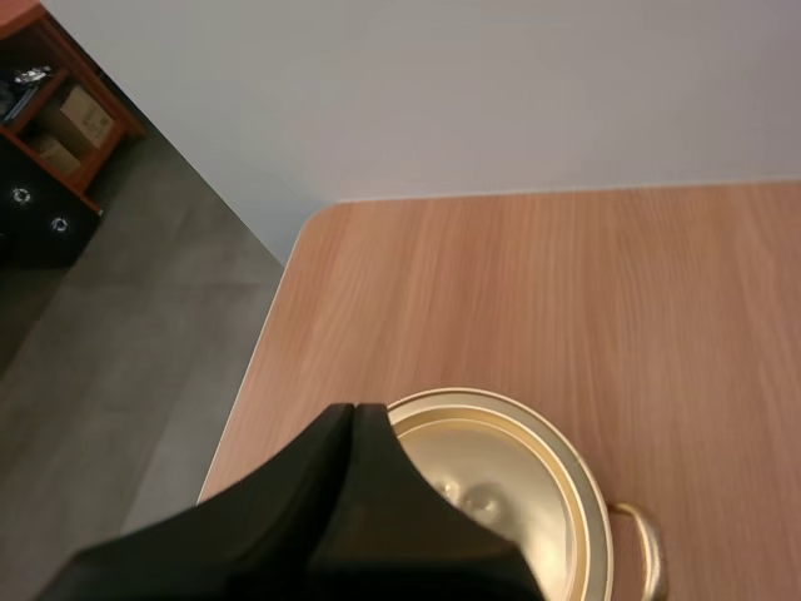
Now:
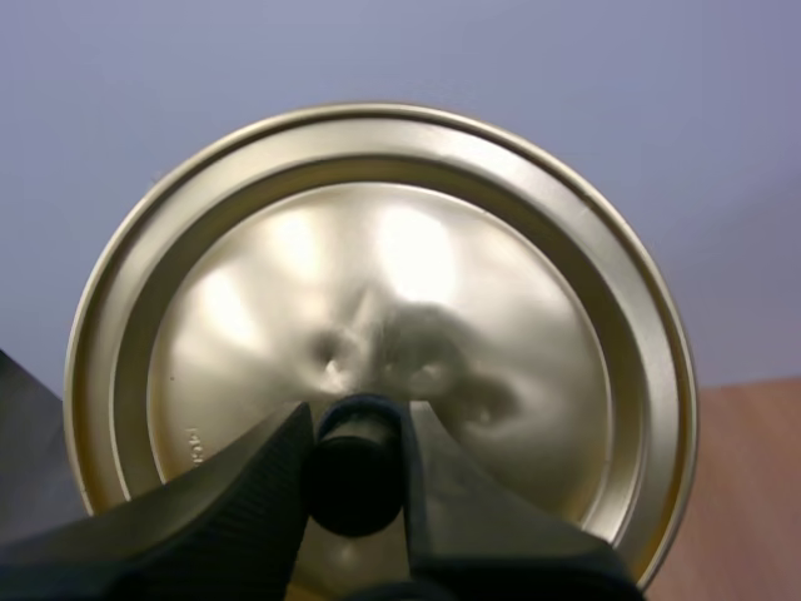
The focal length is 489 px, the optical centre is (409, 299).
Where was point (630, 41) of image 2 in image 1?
out of view
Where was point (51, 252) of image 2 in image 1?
out of view
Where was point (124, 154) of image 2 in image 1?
out of view
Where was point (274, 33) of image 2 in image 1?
out of view
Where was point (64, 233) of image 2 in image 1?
out of view
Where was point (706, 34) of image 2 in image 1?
out of view
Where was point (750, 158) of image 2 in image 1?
out of view
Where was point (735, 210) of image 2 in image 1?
out of view
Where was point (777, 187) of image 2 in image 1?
out of view
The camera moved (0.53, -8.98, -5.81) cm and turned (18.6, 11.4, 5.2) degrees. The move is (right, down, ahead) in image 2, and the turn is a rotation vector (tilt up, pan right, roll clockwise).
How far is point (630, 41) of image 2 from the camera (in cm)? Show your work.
Same point in image 1: out of view, so can't triangulate
Estimated depth ~ 29.7 cm
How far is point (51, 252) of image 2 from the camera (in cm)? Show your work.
Same point in image 1: out of view, so can't triangulate
Estimated depth ~ 40.6 cm
